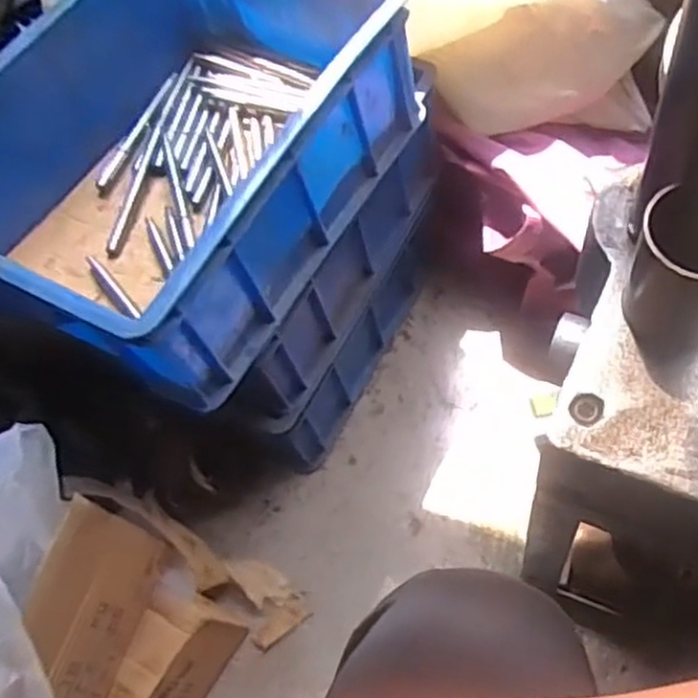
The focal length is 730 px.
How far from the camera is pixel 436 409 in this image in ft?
3.034

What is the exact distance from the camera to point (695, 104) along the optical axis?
370 mm

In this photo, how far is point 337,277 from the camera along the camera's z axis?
0.782 metres

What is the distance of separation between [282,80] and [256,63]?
1.25 inches

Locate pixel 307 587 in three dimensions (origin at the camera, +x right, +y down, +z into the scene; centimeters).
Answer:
(-4.1, 27.9, 86.2)

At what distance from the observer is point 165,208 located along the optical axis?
0.771m

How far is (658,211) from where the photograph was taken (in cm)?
40.0

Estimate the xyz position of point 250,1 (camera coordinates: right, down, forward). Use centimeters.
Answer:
(-9.0, -35.1, 80.1)

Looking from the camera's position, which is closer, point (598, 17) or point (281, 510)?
point (598, 17)

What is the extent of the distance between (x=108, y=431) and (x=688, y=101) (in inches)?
29.96

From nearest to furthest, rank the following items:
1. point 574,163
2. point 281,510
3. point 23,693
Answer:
point 23,693
point 574,163
point 281,510

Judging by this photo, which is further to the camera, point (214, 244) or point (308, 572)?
point (308, 572)

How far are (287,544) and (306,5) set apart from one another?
1.930 ft

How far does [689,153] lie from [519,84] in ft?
1.533

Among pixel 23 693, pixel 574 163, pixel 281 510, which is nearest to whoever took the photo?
pixel 23 693

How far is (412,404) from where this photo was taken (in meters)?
0.939

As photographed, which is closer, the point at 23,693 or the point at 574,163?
the point at 23,693

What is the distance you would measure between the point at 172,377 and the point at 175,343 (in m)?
0.042

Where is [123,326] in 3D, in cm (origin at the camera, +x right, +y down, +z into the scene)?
(-14.9, -1.3, 54.8)

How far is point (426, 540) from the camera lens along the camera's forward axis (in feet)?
2.796

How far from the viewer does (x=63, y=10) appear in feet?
2.432

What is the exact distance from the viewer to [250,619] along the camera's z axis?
32.87 inches

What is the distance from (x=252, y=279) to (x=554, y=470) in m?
0.294
